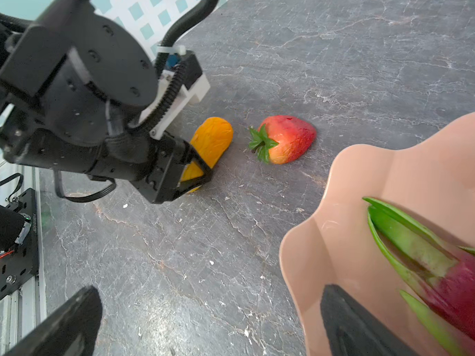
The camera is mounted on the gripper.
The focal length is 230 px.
To move the view from the yellow oblong fruit @ (212, 137) over to the strawberry @ (284, 135), should the camera pan left or right?
Answer: Right.
If the strawberry @ (284, 135) were pushed sideways until it fit snugly against the yellow oblong fruit @ (212, 137), which way would it travel in the photo, left or right?
Answer: Left.
Which way should the fruit bowl @ (470, 180) slide to get closer to the centre of the photo, left or right?
Answer: Left.
Within the frame, could more equal-width items be lined up side by side to the right of the fruit bowl @ (470, 180) than to its left?
Answer: No.
